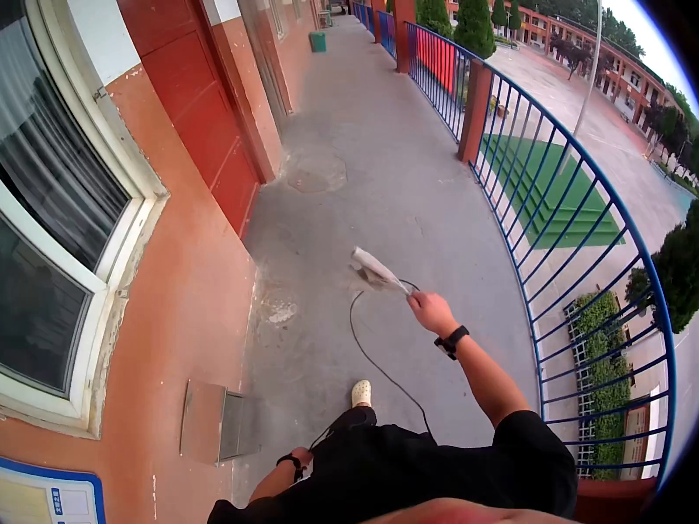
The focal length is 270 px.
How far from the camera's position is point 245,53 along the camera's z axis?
1468mm

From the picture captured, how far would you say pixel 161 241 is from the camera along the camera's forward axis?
84.6cm

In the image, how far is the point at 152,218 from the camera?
809 millimetres

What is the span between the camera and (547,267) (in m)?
5.64

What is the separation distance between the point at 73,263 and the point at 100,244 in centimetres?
24.3

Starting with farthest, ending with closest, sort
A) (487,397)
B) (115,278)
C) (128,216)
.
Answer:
1. (128,216)
2. (115,278)
3. (487,397)

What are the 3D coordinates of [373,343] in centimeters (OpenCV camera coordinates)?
(14.6, 46.8, 150.0)

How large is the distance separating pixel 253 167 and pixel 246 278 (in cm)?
98.3

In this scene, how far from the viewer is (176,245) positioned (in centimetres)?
94.1

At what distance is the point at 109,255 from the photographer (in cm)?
65.0

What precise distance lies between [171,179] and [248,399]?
1.07 m

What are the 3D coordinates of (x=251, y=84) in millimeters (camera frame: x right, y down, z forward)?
(-705, -1363, 1625)

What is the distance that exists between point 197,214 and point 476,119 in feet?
7.15

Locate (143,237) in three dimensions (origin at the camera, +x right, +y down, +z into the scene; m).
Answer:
(-0.753, -0.092, 0.776)

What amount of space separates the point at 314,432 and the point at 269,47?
129.16 inches

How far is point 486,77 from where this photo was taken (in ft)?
5.01

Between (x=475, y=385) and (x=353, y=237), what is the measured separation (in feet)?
4.81

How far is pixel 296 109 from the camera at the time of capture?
2774 millimetres

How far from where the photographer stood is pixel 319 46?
13.256 ft

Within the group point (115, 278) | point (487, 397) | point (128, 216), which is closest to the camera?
point (487, 397)

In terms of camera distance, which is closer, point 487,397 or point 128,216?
point 487,397
